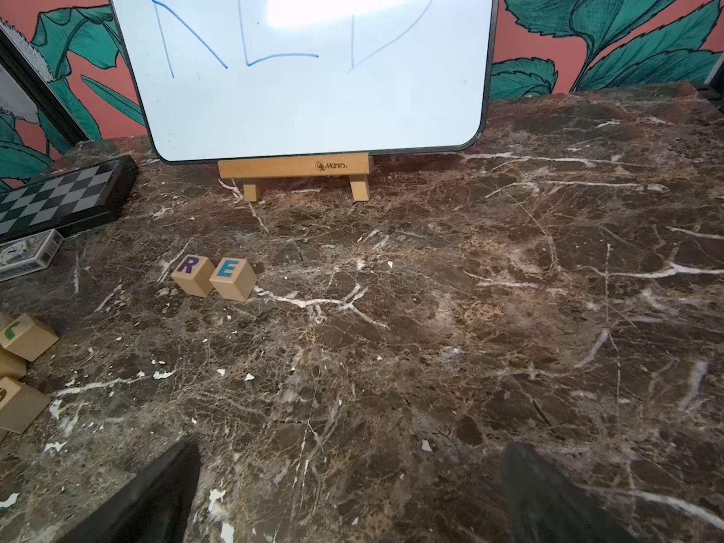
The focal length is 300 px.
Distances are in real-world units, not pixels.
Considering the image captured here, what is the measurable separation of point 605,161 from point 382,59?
26.6cm

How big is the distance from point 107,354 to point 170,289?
0.08m

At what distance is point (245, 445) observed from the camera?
220 millimetres

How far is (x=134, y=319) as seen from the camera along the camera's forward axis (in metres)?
0.31

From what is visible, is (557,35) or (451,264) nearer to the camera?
(451,264)

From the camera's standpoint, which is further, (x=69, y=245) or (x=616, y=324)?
(x=69, y=245)

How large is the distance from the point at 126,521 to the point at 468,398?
205 millimetres

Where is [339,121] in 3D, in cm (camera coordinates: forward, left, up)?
(33.8, 2.6, 15.3)

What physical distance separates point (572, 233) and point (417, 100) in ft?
0.63

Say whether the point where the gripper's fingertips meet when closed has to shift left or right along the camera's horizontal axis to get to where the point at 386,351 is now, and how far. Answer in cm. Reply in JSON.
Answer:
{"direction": "right", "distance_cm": 2.3}

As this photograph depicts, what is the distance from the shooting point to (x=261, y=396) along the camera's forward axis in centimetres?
24.1

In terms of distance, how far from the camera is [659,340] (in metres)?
0.23

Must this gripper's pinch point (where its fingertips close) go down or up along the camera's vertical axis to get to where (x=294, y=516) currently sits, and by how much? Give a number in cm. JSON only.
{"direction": "down", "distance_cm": 9.4}

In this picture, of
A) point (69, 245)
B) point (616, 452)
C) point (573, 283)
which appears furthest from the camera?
point (69, 245)

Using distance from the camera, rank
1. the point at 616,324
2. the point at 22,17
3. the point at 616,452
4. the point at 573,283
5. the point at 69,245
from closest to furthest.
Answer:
the point at 616,452 → the point at 616,324 → the point at 573,283 → the point at 69,245 → the point at 22,17

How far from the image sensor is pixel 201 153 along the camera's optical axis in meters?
0.38

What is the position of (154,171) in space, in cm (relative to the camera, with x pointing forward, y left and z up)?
(51.8, 36.4, 16.2)

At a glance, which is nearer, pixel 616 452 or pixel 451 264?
pixel 616 452

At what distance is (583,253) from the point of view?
283mm

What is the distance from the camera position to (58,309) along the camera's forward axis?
340mm

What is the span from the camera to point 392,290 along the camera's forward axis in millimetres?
288

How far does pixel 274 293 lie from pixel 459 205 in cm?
21.9

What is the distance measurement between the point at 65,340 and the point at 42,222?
0.707 ft

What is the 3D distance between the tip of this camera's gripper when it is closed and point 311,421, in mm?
145

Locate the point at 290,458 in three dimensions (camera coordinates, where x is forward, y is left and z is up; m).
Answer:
(0.211, 0.051, -0.124)

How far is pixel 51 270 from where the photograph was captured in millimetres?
387

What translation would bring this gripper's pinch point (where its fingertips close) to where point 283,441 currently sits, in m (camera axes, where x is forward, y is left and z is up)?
(0.124, 0.054, -0.064)
